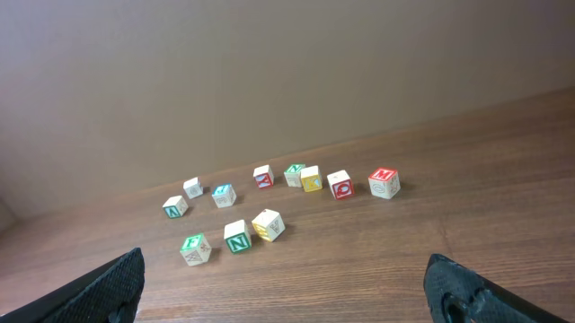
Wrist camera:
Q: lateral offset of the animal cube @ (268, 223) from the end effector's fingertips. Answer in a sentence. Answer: I'd say 24mm to the left.
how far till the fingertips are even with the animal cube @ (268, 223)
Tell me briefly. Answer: About 254mm.
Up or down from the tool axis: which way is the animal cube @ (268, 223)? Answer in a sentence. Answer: Go down.
